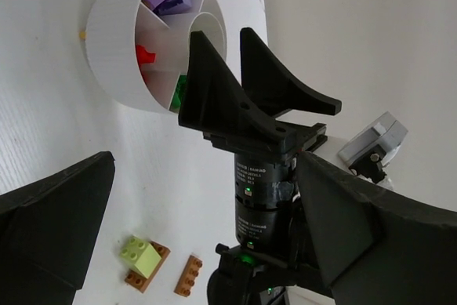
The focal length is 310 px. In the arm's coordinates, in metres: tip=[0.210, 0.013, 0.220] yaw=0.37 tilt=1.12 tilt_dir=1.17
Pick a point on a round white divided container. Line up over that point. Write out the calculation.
Round white divided container: pixel (121, 22)
Spot straight below the gripper: (8, 118)
Offset right in the image ≈ 0.065 m
Offset up in the image ≈ 0.082 m
Image right, in the arm's axes = (cos(yaw), sin(yaw)) = (cos(0.37), sin(0.37)) = (0.932, 0.362)
Image up, in the arm's axes = (-sin(yaw), cos(yaw)) = (-0.362, 0.932)
Move = offset right × image right + offset up × image up = 0.065 × (0.932, 0.362) + 0.082 × (-0.362, 0.932) = (0.031, 0.100) m
Goal = tip + move = (0.210, 0.013) + (0.031, 0.100) = (0.241, 0.113) m
Length of the move = √(0.031² + 0.100²) = 0.105 m
Lined up before moving (within 0.02 m)? 0.105 ≥ 0.02, so no
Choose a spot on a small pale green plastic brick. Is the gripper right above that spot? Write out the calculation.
Small pale green plastic brick: pixel (139, 255)
Spot straight below the gripper: (8, 118)
Offset right in the image ≈ 0.117 m
Offset up in the image ≈ -0.188 m
Image right, in the arm's axes = (cos(yaw), sin(yaw)) = (cos(0.37), sin(0.37)) = (0.932, 0.362)
Image up, in the arm's axes = (-sin(yaw), cos(yaw)) = (-0.362, 0.932)
Move = offset right × image right + offset up × image up = 0.117 × (0.932, 0.362) + (-0.188) × (-0.362, 0.932) = (0.177, -0.133) m
Goal = tip + move = (0.210, 0.013) + (0.177, -0.133) = (0.387, -0.120) m
Length of the move = √(0.177² + (-0.133)²) = 0.221 m
Lined up (within 0.02 m)? 0.221 ≥ 0.02, so no
